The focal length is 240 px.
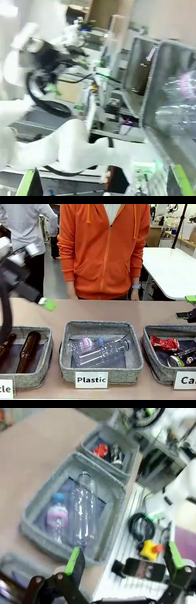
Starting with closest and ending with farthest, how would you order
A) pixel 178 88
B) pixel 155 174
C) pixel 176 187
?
pixel 176 187, pixel 178 88, pixel 155 174

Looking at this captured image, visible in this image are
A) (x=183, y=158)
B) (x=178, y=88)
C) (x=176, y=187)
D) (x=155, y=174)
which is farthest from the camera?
(x=155, y=174)

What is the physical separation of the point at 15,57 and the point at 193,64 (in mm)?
473

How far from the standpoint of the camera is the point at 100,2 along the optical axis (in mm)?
2376

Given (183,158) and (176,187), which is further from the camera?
(183,158)

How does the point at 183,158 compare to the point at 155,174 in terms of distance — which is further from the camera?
the point at 155,174

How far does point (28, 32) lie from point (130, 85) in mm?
442

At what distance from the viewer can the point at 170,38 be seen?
2.403 feet

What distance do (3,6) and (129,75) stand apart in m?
3.487

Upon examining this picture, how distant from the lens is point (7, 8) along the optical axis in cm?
376.3

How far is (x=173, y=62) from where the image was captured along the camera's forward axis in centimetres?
54.1

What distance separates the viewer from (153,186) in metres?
0.895

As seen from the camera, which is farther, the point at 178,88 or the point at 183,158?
the point at 178,88

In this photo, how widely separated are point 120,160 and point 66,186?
2764mm

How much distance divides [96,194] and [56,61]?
10.662ft

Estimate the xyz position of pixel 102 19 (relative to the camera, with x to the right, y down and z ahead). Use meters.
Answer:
(0.044, -0.831, 2.399)

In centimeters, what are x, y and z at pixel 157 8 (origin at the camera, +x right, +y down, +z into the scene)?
(24.5, -37.4, 91.8)

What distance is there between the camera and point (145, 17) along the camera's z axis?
88.72 inches

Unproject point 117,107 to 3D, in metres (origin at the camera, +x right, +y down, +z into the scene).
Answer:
(0.207, 0.101, 2.520)

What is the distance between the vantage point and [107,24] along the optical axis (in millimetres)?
2409

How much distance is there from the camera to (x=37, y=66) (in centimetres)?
62.2

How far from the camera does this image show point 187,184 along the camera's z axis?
0.377 ft

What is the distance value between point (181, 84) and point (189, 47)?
0.112 m
